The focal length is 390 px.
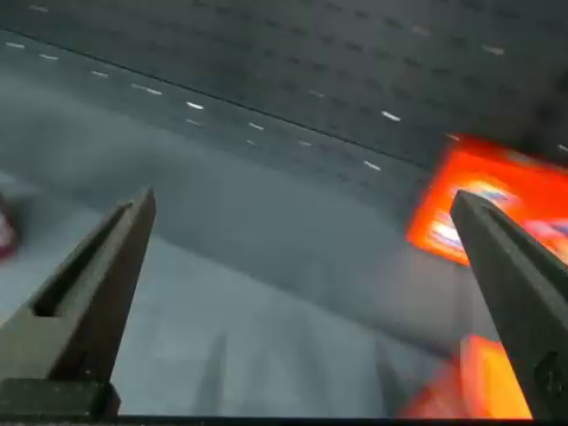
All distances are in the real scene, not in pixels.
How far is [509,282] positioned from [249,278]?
24.9 centimetres

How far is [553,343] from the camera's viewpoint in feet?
0.257

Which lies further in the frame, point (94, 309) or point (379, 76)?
point (379, 76)

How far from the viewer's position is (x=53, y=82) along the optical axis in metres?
0.489

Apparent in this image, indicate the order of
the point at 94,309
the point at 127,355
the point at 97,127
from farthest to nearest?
the point at 97,127 > the point at 127,355 > the point at 94,309

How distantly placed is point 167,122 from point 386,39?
0.262 metres

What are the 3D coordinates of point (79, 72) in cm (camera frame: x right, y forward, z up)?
(-25.0, 46.9, 17.2)

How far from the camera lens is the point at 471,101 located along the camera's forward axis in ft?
1.218

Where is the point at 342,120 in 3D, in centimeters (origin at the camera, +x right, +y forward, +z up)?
(6.4, 42.1, 10.1)

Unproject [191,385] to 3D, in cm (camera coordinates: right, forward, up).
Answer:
(-6.0, 24.7, -11.1)

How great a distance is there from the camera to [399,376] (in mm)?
280

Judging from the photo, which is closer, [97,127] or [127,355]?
[127,355]

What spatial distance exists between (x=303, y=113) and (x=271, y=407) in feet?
0.979

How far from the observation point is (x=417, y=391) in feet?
0.902

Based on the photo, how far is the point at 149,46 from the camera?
428 millimetres

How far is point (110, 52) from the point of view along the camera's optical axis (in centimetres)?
44.8

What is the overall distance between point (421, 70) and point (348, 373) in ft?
0.918

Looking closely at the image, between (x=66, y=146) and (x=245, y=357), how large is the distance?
308mm

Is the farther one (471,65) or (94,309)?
(471,65)

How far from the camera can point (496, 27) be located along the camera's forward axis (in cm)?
32.7

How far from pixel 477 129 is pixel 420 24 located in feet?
0.392

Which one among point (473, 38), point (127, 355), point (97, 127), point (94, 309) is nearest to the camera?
point (94, 309)

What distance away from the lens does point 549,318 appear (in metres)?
0.079
